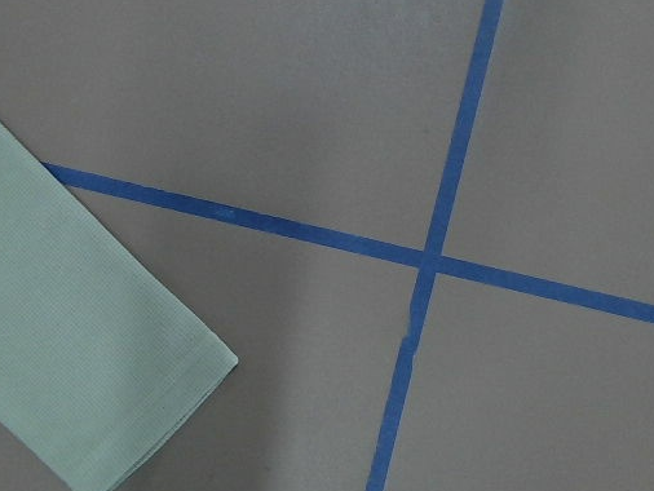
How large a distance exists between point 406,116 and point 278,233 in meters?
0.099

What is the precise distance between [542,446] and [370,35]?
0.836 ft

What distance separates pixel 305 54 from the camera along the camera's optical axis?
345 millimetres

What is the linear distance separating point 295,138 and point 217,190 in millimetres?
54

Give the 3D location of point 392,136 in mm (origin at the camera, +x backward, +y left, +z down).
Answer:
(-345, -37, -63)

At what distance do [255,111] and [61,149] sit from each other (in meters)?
0.117

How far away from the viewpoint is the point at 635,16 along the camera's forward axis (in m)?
0.343

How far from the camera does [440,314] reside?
0.346 meters

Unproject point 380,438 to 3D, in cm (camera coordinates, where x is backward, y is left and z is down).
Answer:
(-34.7, -3.1, 11.2)

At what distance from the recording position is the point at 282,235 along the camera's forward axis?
34.6 centimetres

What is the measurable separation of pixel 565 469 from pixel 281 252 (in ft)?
0.672

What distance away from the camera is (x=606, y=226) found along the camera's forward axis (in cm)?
34.4

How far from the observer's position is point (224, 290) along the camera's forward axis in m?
0.347

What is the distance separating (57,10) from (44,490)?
286mm

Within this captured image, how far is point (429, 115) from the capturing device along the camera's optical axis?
0.344 metres

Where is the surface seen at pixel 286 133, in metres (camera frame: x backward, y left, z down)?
(-0.345, 0.024, -0.065)

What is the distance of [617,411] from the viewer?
0.346 metres

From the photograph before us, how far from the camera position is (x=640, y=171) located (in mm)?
344
